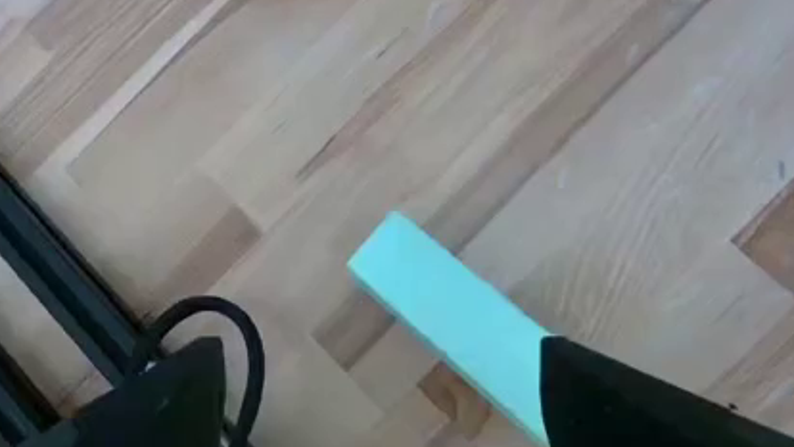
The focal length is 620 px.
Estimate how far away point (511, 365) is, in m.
0.20
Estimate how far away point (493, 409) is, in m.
0.24
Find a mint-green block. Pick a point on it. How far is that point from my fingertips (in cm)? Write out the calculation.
Where the fingertips would meet: pixel (386, 370), depth ≈ 11.0 cm
Mint-green block: pixel (449, 327), depth ≈ 20.4 cm
Ahead = object depth − fingertip depth = 20.4 − 11.0 = 9.4 cm
Right of the fingertips ≈ 3.0 cm
Down from the fingertips ≈ 0.2 cm
Distance = √(ahead² + right² + down²) = √(9.4² + 3.0² + 0.2²) = 9.9 cm
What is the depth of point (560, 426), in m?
0.10
